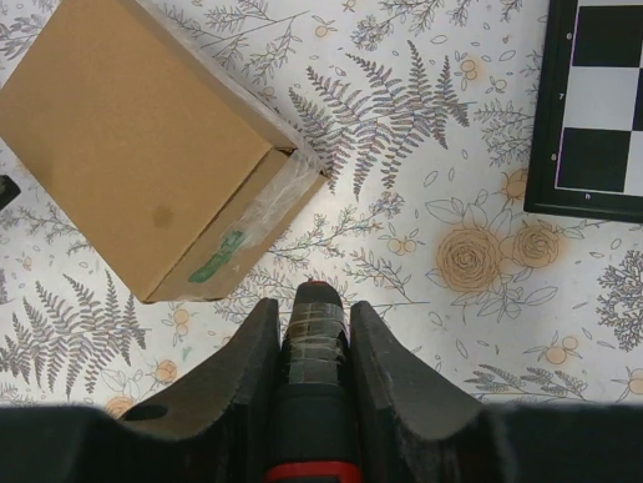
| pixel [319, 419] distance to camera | 10 cm. |
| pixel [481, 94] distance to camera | 35 cm. |
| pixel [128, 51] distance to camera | 31 cm. |
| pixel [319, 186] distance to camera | 37 cm. |
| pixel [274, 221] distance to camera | 35 cm. |
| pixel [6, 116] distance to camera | 34 cm. |
